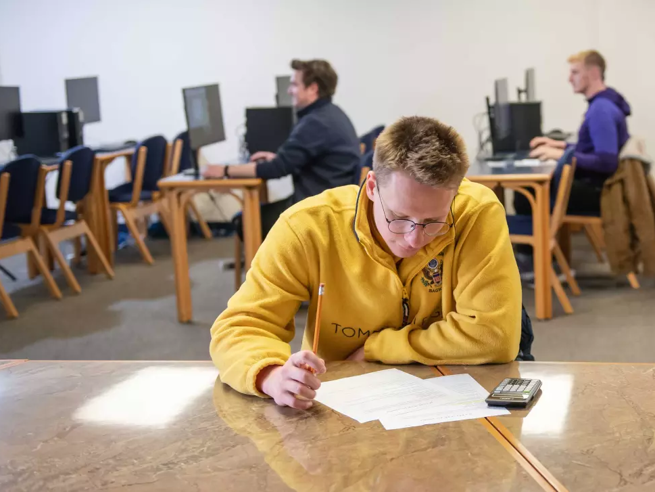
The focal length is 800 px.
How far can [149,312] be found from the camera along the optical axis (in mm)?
4282

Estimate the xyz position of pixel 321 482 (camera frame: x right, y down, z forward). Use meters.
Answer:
(-0.01, 0.30, 1.01)

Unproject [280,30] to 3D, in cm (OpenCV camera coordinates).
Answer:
(-38, -171, 637)

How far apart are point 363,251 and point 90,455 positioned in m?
0.67

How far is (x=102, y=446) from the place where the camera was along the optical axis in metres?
1.16

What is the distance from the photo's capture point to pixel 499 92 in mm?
5006

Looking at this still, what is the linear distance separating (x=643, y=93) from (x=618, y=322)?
9.14 ft

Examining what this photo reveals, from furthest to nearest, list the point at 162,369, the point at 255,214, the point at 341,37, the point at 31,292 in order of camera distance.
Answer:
the point at 341,37 → the point at 31,292 → the point at 255,214 → the point at 162,369

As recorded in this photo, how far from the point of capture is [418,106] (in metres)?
6.30

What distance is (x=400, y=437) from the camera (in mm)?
1148

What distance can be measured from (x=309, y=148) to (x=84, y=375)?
2.71 metres

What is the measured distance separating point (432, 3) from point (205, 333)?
3544 mm

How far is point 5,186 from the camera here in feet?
13.6

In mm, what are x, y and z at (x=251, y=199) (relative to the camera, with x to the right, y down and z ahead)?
(-367, -226, 3892)

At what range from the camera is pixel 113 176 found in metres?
6.90

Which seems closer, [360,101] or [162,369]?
[162,369]

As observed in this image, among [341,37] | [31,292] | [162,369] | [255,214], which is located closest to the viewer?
[162,369]

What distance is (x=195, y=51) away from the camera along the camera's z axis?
6.53m

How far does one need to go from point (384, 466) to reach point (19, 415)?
61cm

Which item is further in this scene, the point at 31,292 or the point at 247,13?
the point at 247,13

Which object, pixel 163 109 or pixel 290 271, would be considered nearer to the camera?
pixel 290 271

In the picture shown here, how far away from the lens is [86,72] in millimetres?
6745

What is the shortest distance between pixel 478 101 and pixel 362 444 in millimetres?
5383
